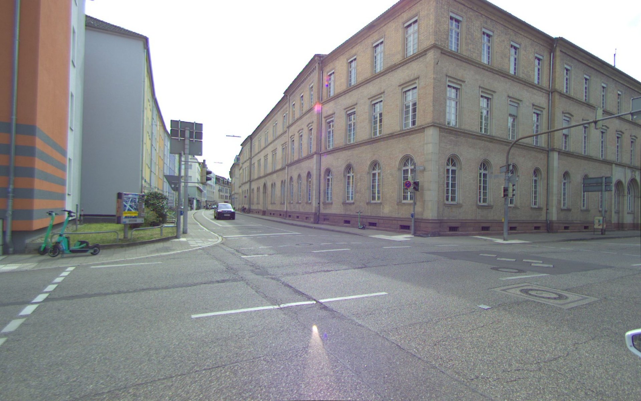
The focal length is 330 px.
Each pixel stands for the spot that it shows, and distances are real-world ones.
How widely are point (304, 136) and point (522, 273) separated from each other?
25.9 metres

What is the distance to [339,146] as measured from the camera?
84.5 ft

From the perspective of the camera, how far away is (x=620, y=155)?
3092 cm

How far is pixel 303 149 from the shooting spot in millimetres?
31268

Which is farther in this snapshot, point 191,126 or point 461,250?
point 191,126

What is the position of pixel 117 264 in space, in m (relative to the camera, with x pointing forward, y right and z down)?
(7.92, -4.95, 1.42)

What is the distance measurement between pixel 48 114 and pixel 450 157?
739 inches

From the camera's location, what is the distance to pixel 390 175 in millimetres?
20762

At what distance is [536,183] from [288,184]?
75.0 ft

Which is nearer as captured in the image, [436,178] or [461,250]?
[461,250]

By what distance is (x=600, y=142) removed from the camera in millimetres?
29051

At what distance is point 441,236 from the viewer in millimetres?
17090

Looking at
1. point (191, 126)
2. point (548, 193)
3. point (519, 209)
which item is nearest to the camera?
point (191, 126)

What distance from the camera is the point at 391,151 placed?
2077cm

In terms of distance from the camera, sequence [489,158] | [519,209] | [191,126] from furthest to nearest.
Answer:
[519,209]
[489,158]
[191,126]

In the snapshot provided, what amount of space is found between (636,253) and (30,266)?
18.9 metres

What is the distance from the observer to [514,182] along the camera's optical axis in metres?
22.6

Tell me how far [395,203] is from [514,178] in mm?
9057

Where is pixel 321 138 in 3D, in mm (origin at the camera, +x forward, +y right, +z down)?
(28234, -174, -5343)

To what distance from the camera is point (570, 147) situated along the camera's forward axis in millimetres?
25887

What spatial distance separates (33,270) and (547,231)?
2611cm

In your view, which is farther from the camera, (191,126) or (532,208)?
(532,208)

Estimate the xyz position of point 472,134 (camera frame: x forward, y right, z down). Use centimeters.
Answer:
(2000, 913, -400)
